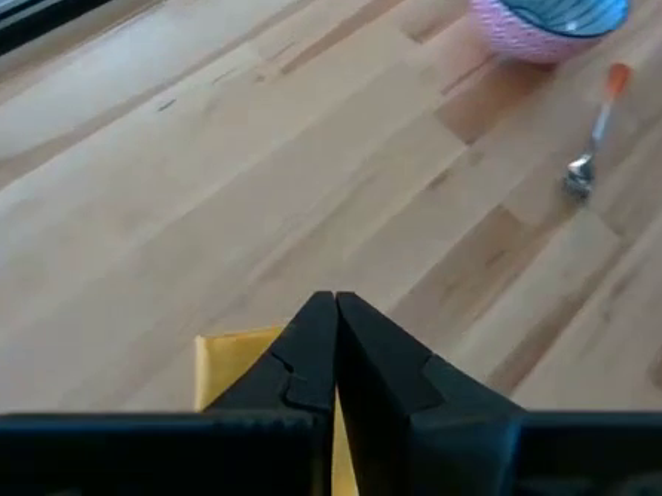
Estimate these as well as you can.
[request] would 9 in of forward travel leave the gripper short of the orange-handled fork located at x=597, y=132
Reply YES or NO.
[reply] YES.
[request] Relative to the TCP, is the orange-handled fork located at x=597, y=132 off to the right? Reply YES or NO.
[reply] YES.
